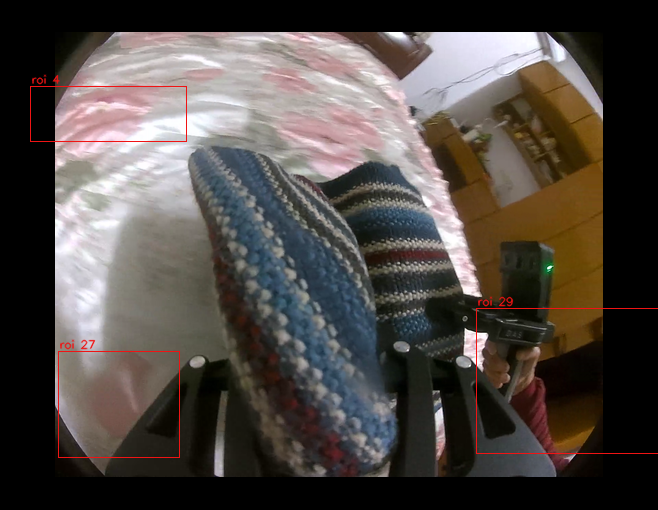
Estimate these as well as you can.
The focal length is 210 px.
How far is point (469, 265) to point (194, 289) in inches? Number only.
34.3
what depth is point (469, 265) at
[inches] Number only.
27.8
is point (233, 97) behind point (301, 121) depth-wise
No.
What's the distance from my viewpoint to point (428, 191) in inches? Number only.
25.2
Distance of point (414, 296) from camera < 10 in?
Yes.
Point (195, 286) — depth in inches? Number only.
6.5
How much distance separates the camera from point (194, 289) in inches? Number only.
6.4
